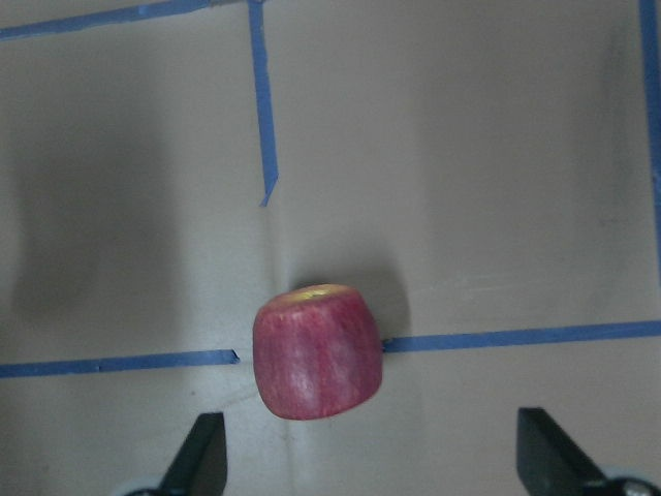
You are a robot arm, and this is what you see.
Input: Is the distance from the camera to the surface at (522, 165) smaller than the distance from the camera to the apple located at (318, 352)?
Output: no
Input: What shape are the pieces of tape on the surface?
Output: Long, thin strips
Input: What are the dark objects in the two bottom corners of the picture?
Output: The gripper's fingers
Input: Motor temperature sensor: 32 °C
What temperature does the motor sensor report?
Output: 32 °C
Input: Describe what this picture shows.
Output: A red apple sits on a pale surface marked with strips of blue tape, with the dark tips of a gripper at the bottom edge.
